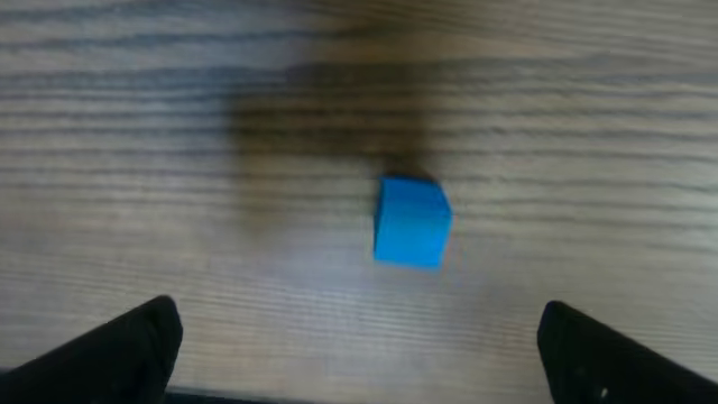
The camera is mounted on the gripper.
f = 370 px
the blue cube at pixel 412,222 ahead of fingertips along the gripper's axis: 1.7 inches
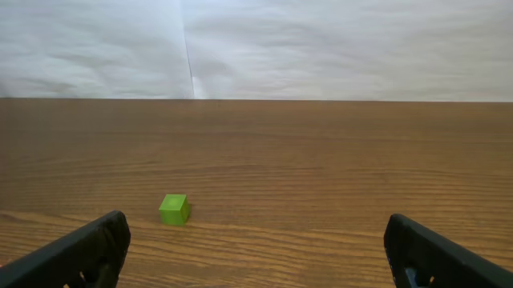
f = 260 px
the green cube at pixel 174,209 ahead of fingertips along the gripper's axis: 6.4 inches
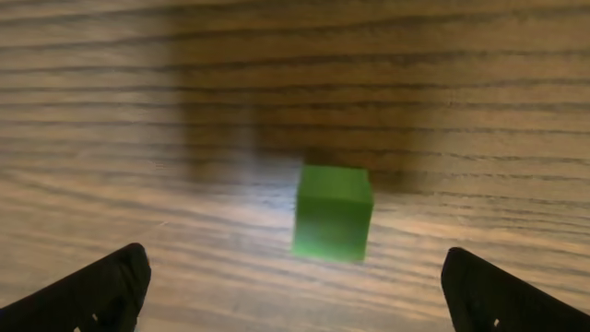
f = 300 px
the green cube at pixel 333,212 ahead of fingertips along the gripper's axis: 0.5 inches
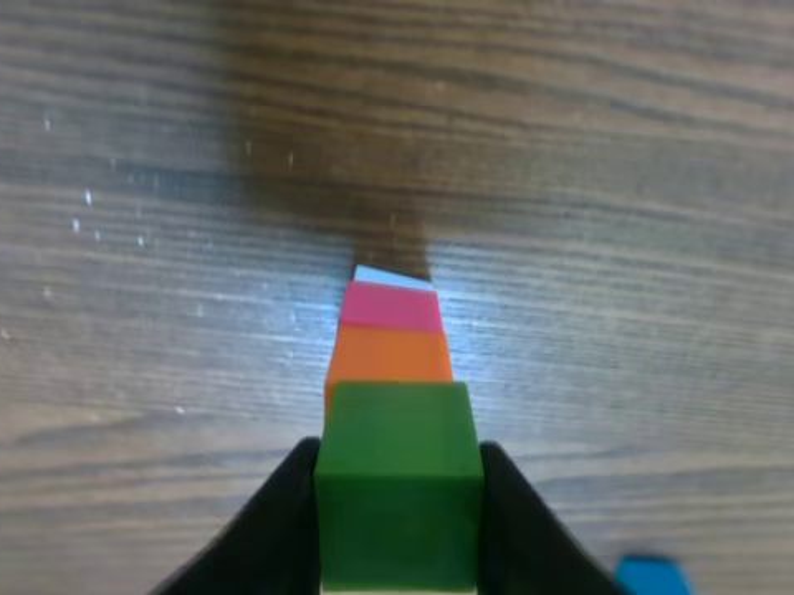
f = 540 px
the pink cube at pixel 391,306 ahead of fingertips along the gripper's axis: 2.4 inches
